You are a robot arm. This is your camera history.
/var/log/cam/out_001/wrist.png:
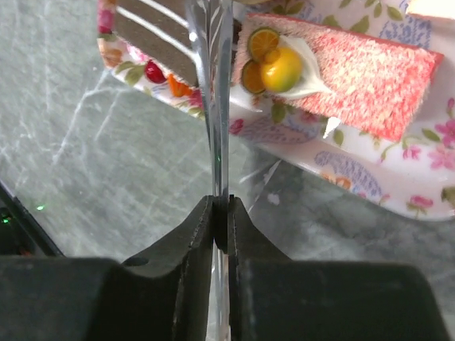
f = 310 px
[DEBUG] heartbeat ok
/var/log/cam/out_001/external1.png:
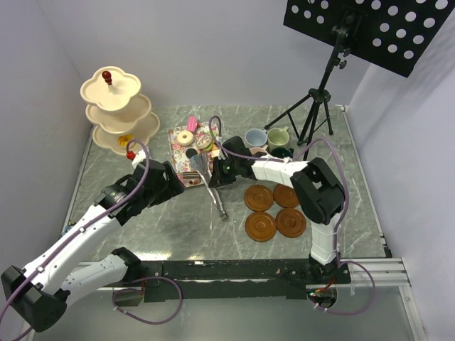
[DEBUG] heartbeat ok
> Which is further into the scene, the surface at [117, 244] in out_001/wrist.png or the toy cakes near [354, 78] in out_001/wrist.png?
surface at [117, 244] in out_001/wrist.png
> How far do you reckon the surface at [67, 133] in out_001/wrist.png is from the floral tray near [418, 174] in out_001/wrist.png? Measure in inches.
10.9
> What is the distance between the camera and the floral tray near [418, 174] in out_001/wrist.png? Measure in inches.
4.9
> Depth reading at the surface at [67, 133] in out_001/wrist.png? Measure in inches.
11.2
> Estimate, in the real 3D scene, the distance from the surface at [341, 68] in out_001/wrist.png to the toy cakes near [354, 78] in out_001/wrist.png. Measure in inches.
0.2
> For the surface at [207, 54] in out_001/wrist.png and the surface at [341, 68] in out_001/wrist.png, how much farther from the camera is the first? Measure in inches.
1.0
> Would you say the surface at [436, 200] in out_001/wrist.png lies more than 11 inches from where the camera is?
No
